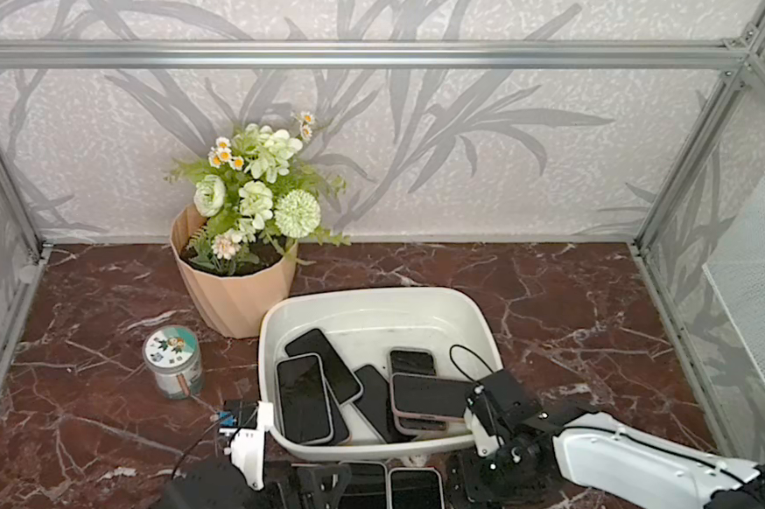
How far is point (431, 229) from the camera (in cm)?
125.8
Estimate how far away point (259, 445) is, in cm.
66.7
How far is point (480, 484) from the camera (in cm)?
81.5
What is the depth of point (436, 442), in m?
0.89
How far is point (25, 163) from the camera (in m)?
1.12
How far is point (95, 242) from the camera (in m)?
1.24
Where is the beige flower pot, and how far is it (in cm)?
(235, 306), 98.6 cm
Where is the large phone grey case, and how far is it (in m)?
(310, 421), 0.949 m
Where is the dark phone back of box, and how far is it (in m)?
(313, 345), 1.057 m
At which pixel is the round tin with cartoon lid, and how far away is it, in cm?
(171, 350), 97.2 cm
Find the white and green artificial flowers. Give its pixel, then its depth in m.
(256, 204), 0.857 m
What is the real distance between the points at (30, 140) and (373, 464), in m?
0.78
